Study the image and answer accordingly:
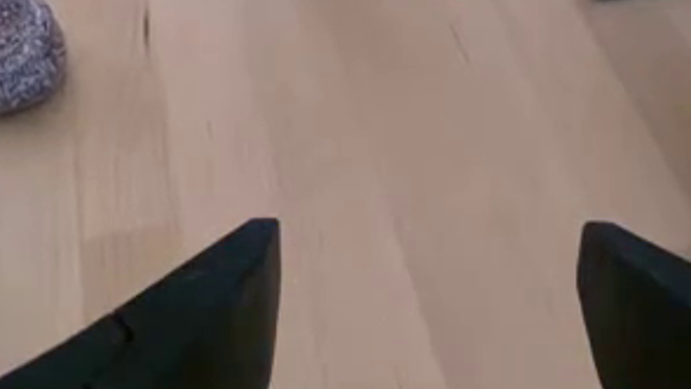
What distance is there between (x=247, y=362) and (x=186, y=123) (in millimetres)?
311

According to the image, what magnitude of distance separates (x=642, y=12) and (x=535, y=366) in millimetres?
221

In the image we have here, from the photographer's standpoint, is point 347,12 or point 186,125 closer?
point 186,125

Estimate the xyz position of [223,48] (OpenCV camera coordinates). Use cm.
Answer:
(-6.6, -8.0, 41.0)

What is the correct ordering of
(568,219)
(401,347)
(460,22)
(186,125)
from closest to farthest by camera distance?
(401,347) < (568,219) < (186,125) < (460,22)

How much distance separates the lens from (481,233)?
1.163ft

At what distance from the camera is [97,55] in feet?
1.34

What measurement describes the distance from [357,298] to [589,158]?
13.6cm

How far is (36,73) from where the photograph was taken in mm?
370

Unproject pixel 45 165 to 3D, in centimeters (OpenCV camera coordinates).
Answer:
(-14.6, -1.5, 37.5)

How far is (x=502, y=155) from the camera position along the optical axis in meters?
0.38

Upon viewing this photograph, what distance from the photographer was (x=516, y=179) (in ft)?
1.21

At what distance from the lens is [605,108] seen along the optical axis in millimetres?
388

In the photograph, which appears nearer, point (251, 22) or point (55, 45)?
point (55, 45)

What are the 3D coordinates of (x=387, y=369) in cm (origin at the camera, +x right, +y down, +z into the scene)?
(1.8, 7.2, 32.5)

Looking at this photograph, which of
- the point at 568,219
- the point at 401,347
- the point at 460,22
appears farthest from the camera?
the point at 460,22

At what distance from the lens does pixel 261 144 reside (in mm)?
380

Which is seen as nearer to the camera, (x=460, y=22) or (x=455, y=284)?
(x=455, y=284)

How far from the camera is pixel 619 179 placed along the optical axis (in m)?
0.37

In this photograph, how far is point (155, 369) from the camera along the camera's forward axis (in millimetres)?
66

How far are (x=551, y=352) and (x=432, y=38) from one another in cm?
18.0

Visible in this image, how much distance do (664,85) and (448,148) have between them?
125mm

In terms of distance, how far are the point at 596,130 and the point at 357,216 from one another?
13.1 centimetres
